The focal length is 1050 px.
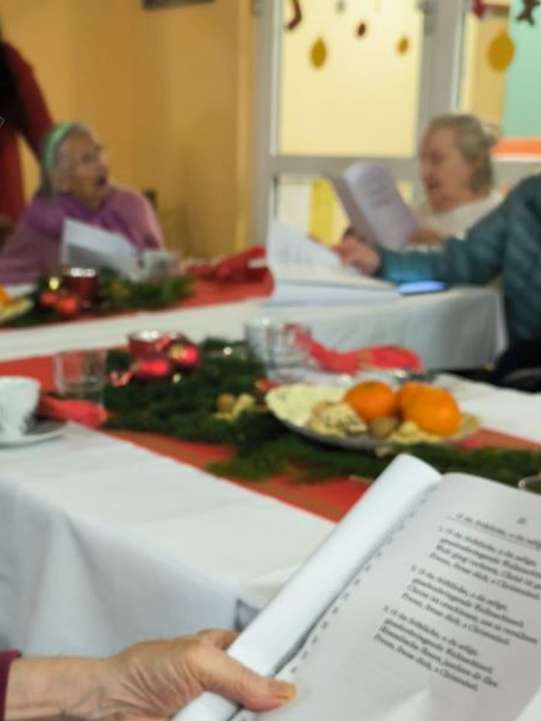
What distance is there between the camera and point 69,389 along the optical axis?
165 centimetres

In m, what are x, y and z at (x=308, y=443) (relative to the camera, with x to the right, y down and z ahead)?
(0.05, 0.12, 1.49)

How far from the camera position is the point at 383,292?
2763mm

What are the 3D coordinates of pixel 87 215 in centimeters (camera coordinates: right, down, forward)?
(-68, -53, 394)

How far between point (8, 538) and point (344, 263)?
6.32 ft

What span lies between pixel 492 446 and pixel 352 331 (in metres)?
1.10

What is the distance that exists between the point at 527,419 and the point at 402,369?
227 millimetres

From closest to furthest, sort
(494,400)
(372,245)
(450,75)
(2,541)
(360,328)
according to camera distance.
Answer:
1. (2,541)
2. (494,400)
3. (360,328)
4. (372,245)
5. (450,75)

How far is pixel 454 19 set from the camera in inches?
181

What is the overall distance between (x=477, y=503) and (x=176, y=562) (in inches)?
13.0

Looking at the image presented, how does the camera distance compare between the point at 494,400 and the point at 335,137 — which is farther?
the point at 335,137

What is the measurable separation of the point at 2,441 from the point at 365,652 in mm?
758

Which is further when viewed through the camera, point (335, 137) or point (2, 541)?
point (335, 137)

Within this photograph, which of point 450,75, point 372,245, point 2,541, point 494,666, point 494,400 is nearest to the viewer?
point 494,666

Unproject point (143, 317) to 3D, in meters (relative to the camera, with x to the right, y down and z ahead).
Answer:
(-0.30, -0.10, 2.50)

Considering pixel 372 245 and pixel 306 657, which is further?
pixel 372 245

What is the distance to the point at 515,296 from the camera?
3.20 metres

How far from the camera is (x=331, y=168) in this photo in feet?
17.1

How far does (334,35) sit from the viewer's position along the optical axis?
5271 mm

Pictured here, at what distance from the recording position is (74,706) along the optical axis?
3.06 ft

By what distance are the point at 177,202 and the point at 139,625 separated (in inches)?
194

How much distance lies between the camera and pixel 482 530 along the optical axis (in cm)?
89

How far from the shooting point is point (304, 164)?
5310 mm
